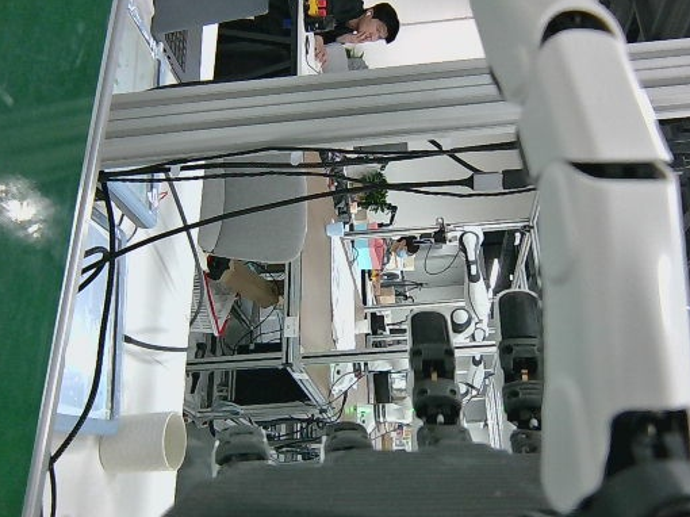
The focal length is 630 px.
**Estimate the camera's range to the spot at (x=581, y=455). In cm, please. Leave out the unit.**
7.2

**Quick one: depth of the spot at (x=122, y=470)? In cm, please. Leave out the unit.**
88.2

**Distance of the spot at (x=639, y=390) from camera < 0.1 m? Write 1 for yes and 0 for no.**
1

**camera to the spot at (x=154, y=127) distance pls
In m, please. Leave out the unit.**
0.539

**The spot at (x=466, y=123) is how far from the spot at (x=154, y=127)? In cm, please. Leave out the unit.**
25.8

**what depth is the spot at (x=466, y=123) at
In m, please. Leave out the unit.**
0.502

